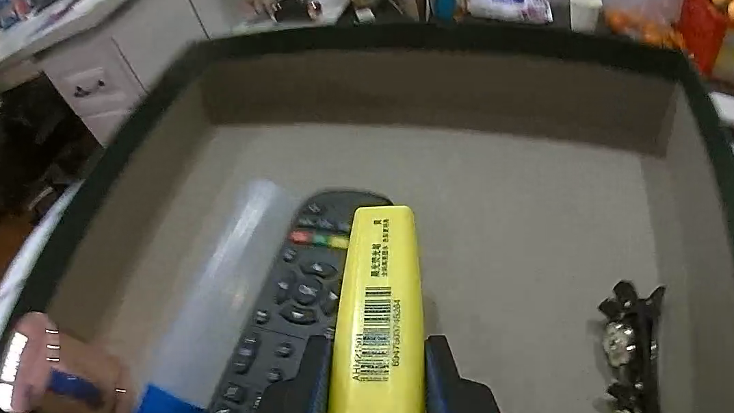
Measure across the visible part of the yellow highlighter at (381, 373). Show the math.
Real size ~ 2.4 cm
Edges: (331, 371), (424, 375)
Size in pixels = sqrt((424 - 331)**2 + (375 - 371)**2) = 93 px
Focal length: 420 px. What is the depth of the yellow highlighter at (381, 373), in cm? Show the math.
Distance = focal length * real size / size in pixels = 420 * 2.4 / 93 = 10.8 cm
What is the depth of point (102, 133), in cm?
88.9
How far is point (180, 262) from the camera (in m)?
0.20
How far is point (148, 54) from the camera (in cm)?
73.7
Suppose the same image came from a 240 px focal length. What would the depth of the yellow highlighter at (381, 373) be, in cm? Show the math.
Distance = focal length * real size / size in pixels = 240 * 2.4 / 93 = 6.2 cm
